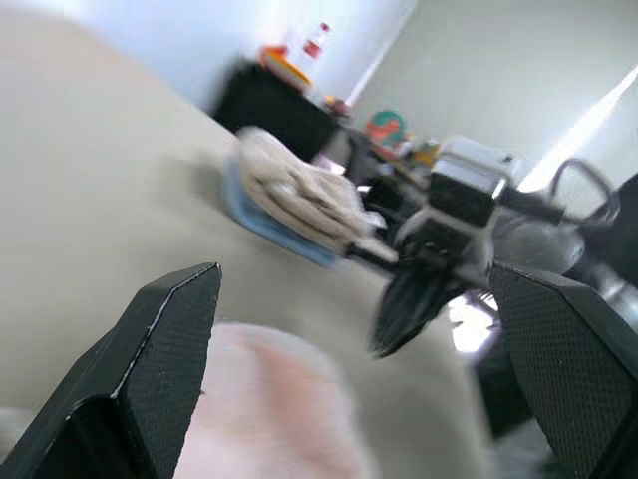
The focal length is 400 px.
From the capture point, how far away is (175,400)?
0.243 ft

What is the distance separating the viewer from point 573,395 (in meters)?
0.068

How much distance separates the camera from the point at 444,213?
25.6 cm

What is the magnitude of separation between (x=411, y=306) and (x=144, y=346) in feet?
0.621

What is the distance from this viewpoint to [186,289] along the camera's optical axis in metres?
0.081

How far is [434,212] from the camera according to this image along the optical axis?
260mm

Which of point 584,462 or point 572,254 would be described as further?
point 572,254

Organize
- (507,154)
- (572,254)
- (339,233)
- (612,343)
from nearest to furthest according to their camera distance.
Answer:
(612,343) → (507,154) → (572,254) → (339,233)

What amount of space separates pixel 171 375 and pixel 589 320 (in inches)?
2.96

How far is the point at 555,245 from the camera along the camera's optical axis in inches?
12.63

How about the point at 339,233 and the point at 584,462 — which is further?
the point at 339,233

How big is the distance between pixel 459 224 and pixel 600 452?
20.2 centimetres

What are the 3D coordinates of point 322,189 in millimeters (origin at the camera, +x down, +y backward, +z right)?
(-65, -482, 2)

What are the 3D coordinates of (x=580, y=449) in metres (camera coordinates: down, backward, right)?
(0.035, -0.066, 0.044)

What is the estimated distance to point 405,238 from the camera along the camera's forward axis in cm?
27.0

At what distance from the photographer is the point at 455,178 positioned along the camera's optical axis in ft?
0.743

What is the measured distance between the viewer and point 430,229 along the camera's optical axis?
10.29 inches

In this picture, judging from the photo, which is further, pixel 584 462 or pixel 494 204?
pixel 494 204

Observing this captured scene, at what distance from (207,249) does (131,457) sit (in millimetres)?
297

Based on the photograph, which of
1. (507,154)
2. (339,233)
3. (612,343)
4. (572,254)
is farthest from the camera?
(339,233)

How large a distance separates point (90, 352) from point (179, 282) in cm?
2.0

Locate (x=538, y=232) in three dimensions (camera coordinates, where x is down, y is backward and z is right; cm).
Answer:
(-0.9, -31.8, 17.8)

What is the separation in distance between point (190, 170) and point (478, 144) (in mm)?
343
